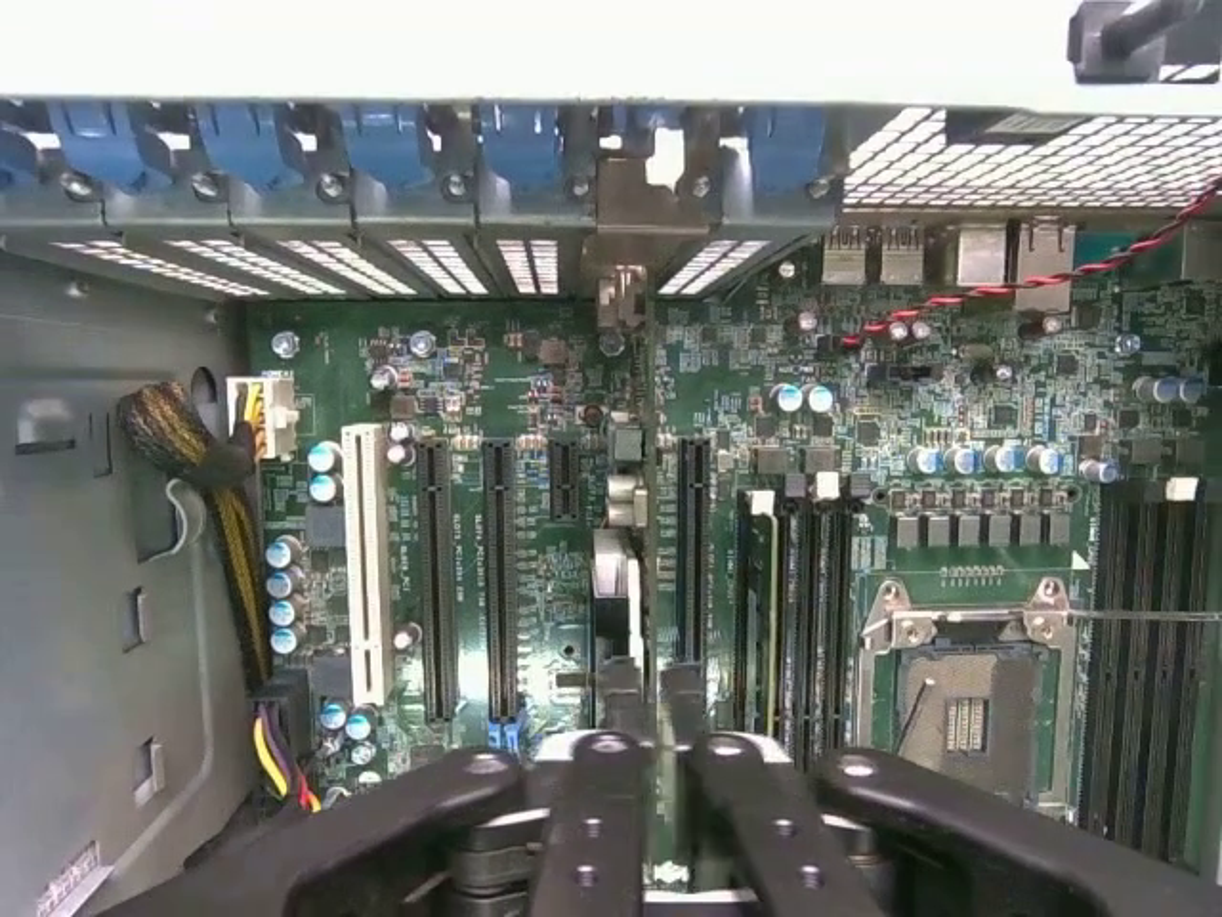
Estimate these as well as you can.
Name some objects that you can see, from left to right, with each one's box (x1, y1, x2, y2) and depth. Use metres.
- blue plastic clip: [48, 101, 174, 193]; 0.110 m
- black cable bundle: [118, 382, 271, 690]; 0.165 m
- blue plastic clip: [193, 103, 306, 191]; 0.111 m
- green motherboard: [248, 256, 1222, 821]; 0.247 m
- silver capacitor: [265, 535, 304, 569]; 0.229 m
- blue plastic clip: [332, 103, 432, 187]; 0.110 m
- white expansion slot: [342, 424, 393, 705]; 0.223 m
- silver capacitor: [369, 365, 399, 392]; 0.224 m
- black expansion slot: [416, 439, 458, 720]; 0.237 m
- black expansion slot: [481, 439, 519, 722]; 0.238 m
- blue plastic clip: [481, 105, 561, 193]; 0.113 m
- black expansion slot: [548, 437, 580, 522]; 0.233 m
- black expansion slot: [676, 437, 712, 661]; 0.234 m
- blue plastic clip: [745, 107, 827, 197]; 0.114 m
- black expansion slot: [783, 501, 852, 770]; 0.244 m
- silver capacitor: [905, 447, 941, 476]; 0.240 m
- silver capacitor: [983, 445, 1020, 474]; 0.241 m
- silver capacitor: [1025, 445, 1062, 476]; 0.242 m
- black expansion slot: [1079, 481, 1218, 864]; 0.258 m
- silver capacitor: [1079, 458, 1119, 483]; 0.246 m

